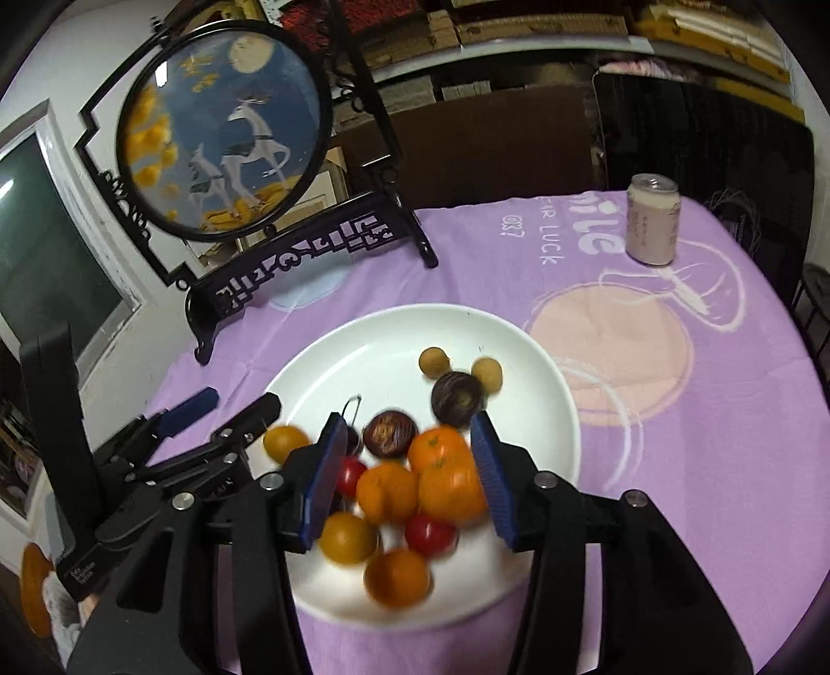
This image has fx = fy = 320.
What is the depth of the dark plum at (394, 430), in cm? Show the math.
Actual span: about 3.8 cm
Endpoints: (372, 455), (409, 415)
Span in pixels = sqrt((409 - 372)^2 + (455 - 415)^2) = 54 px
Distance = focal length * actual span / span in pixels = 320 * 3.8 / 54 = 22.5 cm
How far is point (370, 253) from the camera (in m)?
0.47
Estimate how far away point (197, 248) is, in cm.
115.0
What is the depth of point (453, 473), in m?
0.14
